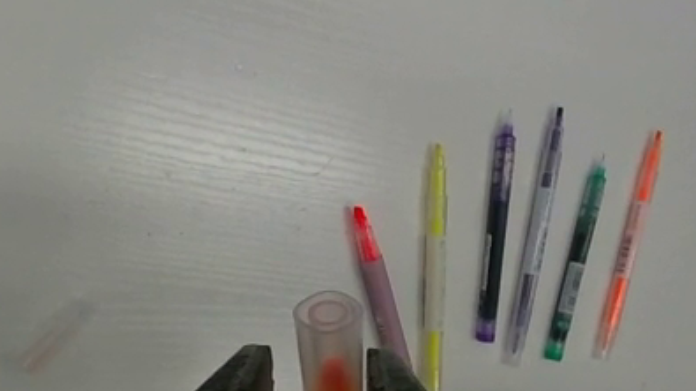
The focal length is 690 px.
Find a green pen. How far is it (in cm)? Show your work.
Position in the image: (596, 182)
Edges: (551, 360), (602, 158)
Size in pixels = √((602 − 551)² + (360 − 158)²) = 208 px
Actual size ≈ 12.1 cm
Depth = focal length × actual size ÷ size in pixels = 690 × 12.1 ÷ 208 = 40.1 cm
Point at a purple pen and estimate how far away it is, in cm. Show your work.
Position in the image: (506, 141)
Edges: (483, 340), (508, 114)
Size in pixels = √((508 − 483)² + (340 − 114)²) = 227 px
Actual size ≈ 11.9 cm
Depth = focal length × actual size ÷ size in pixels = 690 × 11.9 ÷ 227 = 36.2 cm
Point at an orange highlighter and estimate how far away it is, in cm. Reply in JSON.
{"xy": [330, 317], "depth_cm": 13.7}
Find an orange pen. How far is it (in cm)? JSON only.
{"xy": [647, 177], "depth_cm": 42.1}
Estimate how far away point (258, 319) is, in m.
0.304
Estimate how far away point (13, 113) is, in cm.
24.3
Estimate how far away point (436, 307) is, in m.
0.347
